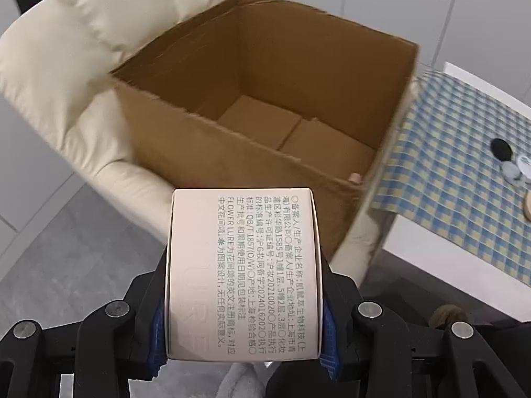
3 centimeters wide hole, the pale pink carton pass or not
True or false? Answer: false
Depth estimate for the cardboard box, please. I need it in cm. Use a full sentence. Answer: Looking through the camera, the cardboard box is about 61.0 centimeters away.
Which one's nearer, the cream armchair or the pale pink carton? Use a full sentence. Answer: Between the cream armchair and the pale pink carton, the one that comes first in depth is the pale pink carton.
